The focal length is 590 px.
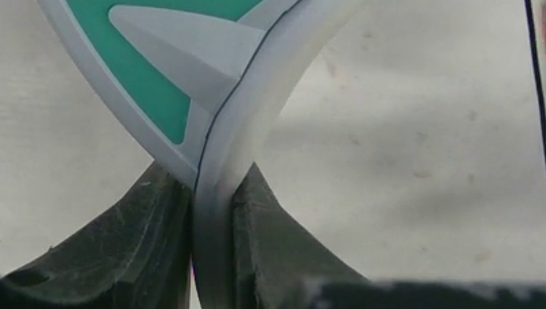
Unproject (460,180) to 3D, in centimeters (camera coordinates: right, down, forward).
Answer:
(11.1, 1.5, 35.9)

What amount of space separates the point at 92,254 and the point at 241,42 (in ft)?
0.14

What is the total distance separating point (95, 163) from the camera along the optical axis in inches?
9.49

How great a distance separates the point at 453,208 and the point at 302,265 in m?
0.30

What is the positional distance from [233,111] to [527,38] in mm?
285

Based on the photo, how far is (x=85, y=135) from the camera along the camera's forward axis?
0.23 metres

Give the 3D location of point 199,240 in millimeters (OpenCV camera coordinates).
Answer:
(-15, 17, 118)

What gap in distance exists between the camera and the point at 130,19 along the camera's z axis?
0.10 metres

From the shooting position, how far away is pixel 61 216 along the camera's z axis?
244mm

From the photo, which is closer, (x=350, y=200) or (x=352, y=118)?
(x=352, y=118)

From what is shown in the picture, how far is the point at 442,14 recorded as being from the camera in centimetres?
30.1

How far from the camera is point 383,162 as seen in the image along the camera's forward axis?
0.32 metres

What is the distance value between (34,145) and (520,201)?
0.31m

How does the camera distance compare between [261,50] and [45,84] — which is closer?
[261,50]

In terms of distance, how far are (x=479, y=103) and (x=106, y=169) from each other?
0.21 m

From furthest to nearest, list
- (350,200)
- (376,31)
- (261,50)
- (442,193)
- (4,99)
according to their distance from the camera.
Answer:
(442,193) → (350,200) → (376,31) → (4,99) → (261,50)

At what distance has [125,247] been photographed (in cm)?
8.7

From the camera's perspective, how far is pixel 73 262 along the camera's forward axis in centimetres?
8.0

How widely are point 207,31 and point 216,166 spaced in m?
0.03

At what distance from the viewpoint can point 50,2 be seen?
94 mm

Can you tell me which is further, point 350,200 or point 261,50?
point 350,200

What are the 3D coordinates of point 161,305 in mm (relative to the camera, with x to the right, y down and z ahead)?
(-16, 22, 87)

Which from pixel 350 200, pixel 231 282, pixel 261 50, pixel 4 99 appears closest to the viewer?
pixel 261 50
